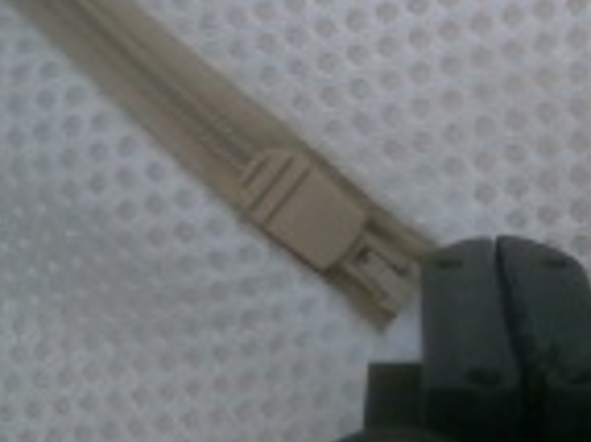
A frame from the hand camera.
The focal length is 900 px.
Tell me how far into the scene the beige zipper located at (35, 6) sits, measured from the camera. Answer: About 13.9 cm
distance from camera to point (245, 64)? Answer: About 12.8 cm
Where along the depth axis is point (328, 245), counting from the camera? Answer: About 12.0 cm
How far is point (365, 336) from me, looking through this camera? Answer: About 11.7 cm
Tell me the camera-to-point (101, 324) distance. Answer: About 12.9 cm
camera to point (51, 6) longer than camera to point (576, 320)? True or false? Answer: True
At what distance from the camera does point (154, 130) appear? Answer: About 13.0 cm
